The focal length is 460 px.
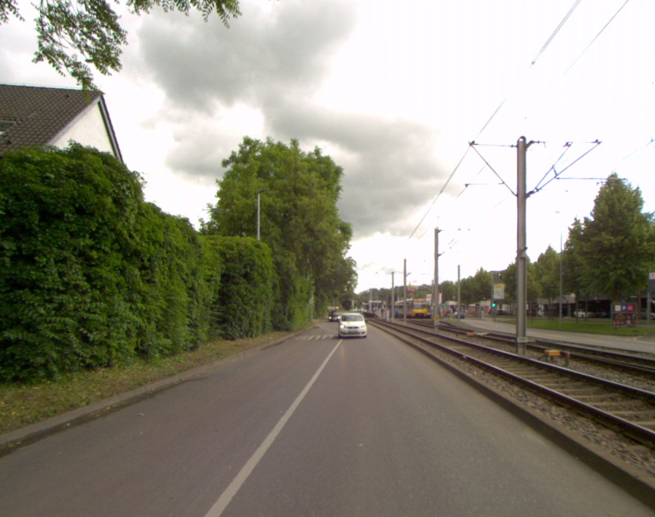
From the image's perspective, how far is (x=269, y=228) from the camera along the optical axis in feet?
92.1

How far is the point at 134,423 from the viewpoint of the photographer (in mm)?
7233

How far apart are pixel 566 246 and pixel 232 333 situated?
4073 centimetres

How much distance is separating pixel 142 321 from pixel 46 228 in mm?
3385

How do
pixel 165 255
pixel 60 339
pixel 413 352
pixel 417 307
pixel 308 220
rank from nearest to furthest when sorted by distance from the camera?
pixel 60 339 → pixel 165 255 → pixel 413 352 → pixel 308 220 → pixel 417 307

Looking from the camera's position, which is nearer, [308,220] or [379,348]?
[379,348]

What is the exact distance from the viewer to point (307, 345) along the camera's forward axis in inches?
900

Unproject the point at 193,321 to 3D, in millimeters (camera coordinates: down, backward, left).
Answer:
(2051, -14748, 4160)

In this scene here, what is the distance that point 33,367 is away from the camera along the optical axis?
8190 millimetres

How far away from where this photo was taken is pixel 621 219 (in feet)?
116

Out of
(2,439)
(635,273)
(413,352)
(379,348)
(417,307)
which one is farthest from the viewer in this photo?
(417,307)

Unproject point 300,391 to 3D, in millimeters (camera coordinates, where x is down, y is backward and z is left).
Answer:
(2846, -9535, 546)

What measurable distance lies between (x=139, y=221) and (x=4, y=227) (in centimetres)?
288

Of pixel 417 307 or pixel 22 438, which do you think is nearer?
pixel 22 438

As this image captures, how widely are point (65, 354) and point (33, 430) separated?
2.63m

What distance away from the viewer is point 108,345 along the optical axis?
32.7ft

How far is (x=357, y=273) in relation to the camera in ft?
261

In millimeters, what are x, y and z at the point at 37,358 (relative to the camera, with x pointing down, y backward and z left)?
(1805, -8390, 5061)

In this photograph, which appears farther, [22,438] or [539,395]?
[539,395]

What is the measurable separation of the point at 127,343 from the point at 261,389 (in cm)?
337

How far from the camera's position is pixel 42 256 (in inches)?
334

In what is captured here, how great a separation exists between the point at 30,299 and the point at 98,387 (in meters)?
2.00

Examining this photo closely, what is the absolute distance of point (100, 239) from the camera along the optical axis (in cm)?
983
